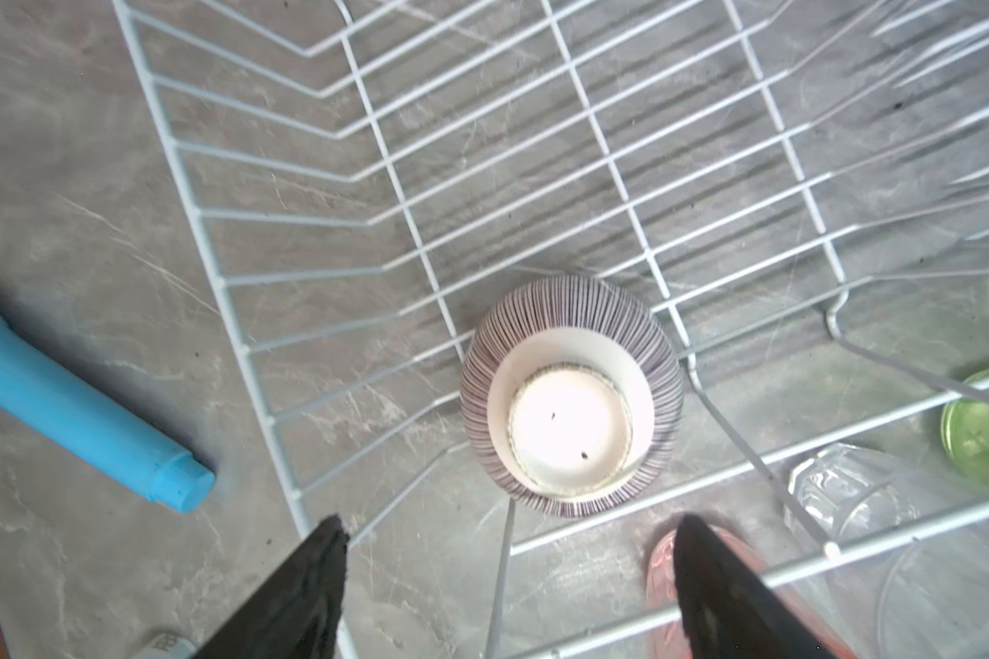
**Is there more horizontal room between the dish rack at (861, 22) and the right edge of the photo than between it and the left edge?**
no

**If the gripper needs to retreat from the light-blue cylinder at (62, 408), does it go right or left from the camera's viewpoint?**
right

